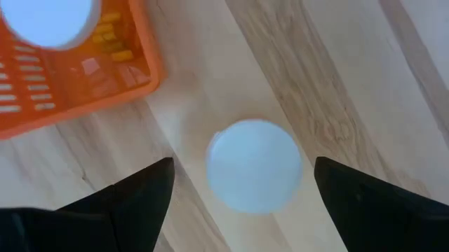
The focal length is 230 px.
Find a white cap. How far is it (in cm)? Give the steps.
Location: (253, 162)
Opposite edges: (207, 166), (301, 166)
Span in the image = 301 − 207 = 94 px
Physical span ≈ 4.4 cm
Depth = focal length × physical span / span in the image = 230 × 4.4 / 94 = 10.8 cm
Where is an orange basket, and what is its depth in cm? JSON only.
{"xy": [59, 85], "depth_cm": 17.5}
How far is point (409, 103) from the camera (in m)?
0.16
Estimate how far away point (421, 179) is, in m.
0.17
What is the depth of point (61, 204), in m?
0.19
